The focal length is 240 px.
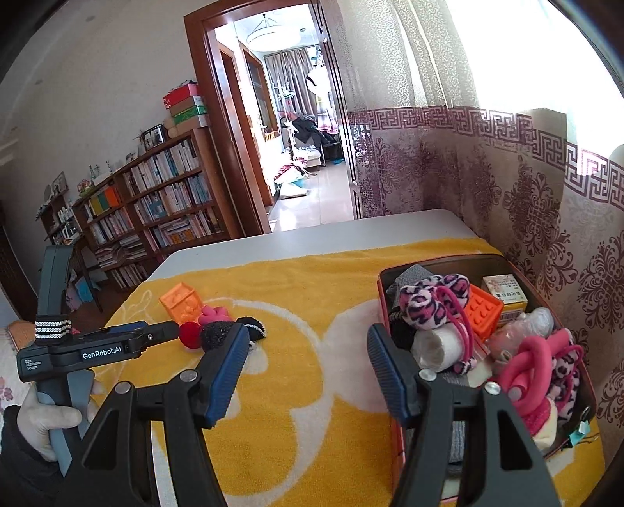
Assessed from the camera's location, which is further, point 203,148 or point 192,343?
point 203,148

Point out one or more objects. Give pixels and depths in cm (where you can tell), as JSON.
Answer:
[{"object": "container", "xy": [384, 308], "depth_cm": 21.5}, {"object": "sock ball", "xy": [217, 335]}, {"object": "doorway", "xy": [295, 156], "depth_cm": 375.3}, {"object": "bookshelf", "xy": [156, 202], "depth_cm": 150.2}]

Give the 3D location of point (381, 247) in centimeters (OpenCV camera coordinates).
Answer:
(13.2, -3.3, 41.4)

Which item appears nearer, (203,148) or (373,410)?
(373,410)

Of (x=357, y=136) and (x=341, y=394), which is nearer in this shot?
(x=341, y=394)

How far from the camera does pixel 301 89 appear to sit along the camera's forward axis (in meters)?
3.450

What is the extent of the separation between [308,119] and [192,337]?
459.3cm

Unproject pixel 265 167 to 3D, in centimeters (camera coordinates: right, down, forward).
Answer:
(-53.2, -124.2, 279.1)

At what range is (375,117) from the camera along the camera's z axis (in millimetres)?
436

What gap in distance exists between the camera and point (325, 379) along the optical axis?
227mm

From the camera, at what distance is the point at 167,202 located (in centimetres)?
150.6

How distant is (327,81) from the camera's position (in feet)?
7.402

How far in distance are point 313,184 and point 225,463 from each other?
3.643m

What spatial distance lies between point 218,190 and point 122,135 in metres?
1.066

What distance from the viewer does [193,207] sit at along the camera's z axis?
59.92 inches

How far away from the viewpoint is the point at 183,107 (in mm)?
1119

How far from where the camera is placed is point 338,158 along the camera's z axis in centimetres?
434.5

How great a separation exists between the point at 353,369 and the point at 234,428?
0.449 ft
